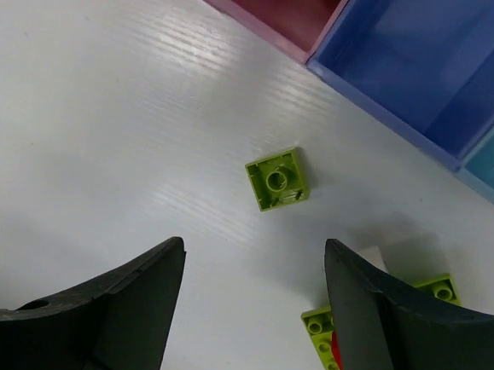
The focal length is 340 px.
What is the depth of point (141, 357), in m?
0.101
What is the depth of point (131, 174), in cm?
25.2
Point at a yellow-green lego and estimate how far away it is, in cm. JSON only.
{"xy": [318, 321], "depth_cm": 21.6}
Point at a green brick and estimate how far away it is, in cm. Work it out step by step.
Position in the image: (276, 176)
Opposite edges: (253, 189), (303, 172)
Size in pixels = sqrt((303 - 253)^2 + (189 - 172)^2) = 53 px
Physical size: about 3.3 cm
Distance from the camera = focal length * physical size / size in pixels = 340 * 3.3 / 53 = 21.2 cm
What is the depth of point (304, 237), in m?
0.235
